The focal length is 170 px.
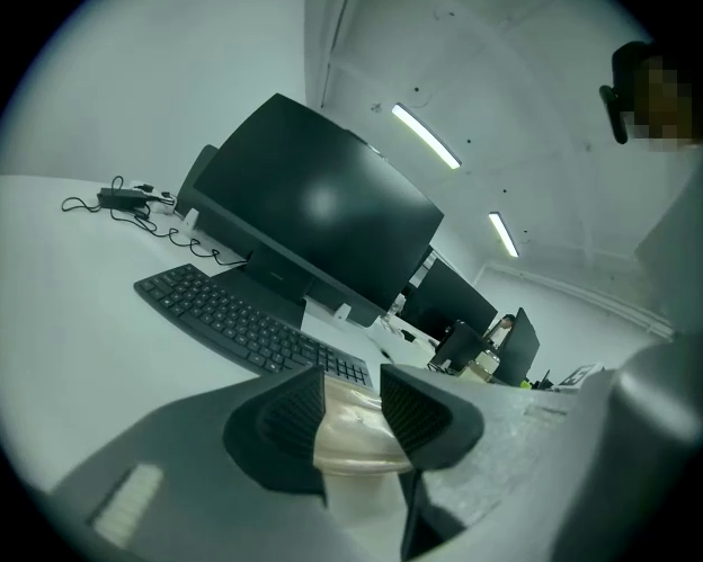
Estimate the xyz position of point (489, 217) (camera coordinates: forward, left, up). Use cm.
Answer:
(263.1, -265.4, 121.5)

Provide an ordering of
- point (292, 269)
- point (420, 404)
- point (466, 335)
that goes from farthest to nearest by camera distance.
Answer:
point (466, 335) → point (292, 269) → point (420, 404)

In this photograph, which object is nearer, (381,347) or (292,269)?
(292,269)

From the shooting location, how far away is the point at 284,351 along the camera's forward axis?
23.7 cm

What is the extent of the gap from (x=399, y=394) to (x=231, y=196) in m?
0.404

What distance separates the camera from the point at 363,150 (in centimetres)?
32.5

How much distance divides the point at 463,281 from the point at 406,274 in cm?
67.1

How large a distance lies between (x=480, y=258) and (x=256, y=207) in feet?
15.056

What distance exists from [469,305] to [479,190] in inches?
104.88

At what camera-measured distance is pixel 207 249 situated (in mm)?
363

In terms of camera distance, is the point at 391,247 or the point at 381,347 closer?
the point at 391,247

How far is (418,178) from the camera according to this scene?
2833 mm

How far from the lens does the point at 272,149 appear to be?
282 mm

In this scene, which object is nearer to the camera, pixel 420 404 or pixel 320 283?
pixel 420 404

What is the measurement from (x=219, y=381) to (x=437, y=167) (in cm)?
342.7

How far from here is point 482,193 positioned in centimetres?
228.5

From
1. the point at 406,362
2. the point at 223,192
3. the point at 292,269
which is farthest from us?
the point at 406,362

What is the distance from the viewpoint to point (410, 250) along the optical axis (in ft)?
1.273

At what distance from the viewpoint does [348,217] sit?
0.342m

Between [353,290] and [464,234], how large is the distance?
4.077 metres

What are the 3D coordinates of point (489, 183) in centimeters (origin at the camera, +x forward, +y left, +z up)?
(203.9, -219.7, 156.4)

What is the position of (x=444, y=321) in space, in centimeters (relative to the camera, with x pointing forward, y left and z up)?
(87.8, -52.4, -23.0)

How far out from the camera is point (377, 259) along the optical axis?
0.371 m
